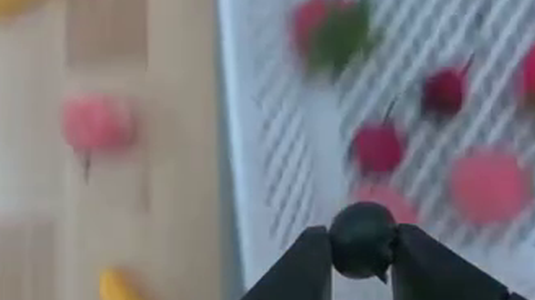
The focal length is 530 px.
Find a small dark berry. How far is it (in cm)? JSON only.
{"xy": [361, 238], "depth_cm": 9.8}
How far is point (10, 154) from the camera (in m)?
0.273
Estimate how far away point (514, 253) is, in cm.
21.9
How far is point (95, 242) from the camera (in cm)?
26.0
